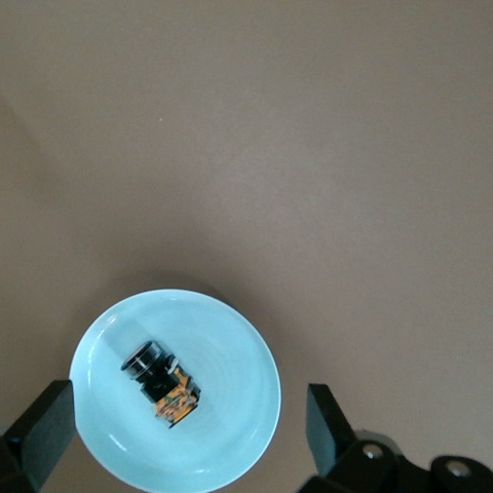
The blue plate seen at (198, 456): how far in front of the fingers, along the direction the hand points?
It's 176 mm.
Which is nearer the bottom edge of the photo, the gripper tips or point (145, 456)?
Point (145, 456) is nearer the bottom of the photo than the gripper tips.
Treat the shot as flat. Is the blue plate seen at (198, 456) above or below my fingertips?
The blue plate seen at (198, 456) appears below the fingertips in the shot.
